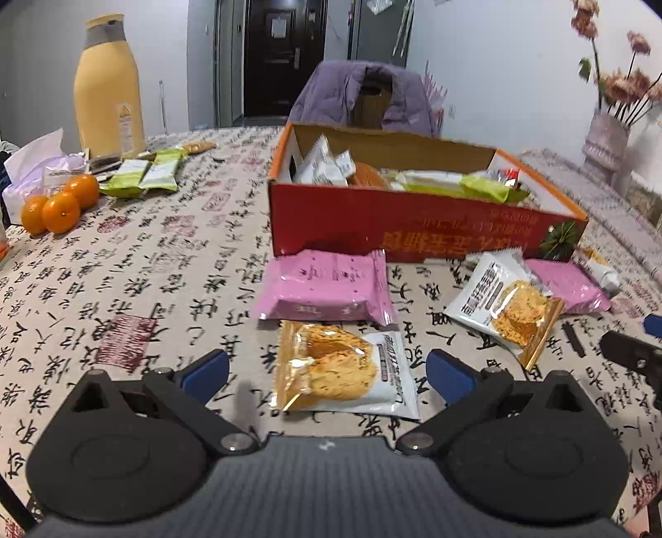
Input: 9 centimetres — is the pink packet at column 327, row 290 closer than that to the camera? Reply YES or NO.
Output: NO
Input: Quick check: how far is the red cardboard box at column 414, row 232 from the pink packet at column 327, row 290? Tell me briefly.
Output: About 9.2 centimetres.
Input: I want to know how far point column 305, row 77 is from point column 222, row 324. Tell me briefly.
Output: Roughly 476.6 centimetres.
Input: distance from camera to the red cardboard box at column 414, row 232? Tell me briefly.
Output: Somewhere near 24.1 centimetres.
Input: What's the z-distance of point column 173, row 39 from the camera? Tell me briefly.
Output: Roughly 176.8 centimetres from the viewpoint.
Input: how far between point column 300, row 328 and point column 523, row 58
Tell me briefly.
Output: Best guess: 152.0 centimetres.
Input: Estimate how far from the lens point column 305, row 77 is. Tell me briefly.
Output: Roughly 391.1 centimetres from the viewpoint.
